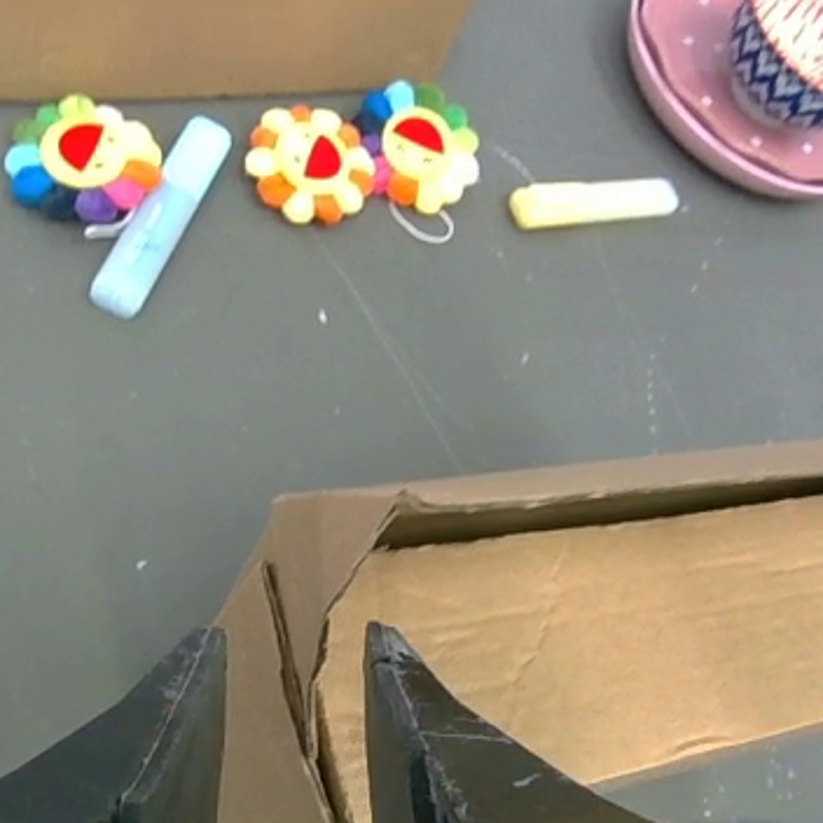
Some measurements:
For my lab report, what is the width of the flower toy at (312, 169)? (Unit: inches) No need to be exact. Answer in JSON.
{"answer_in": 3}

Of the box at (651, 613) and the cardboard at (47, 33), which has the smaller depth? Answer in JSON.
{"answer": "box"}

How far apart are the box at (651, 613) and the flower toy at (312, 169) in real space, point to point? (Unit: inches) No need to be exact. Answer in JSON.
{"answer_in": 13}

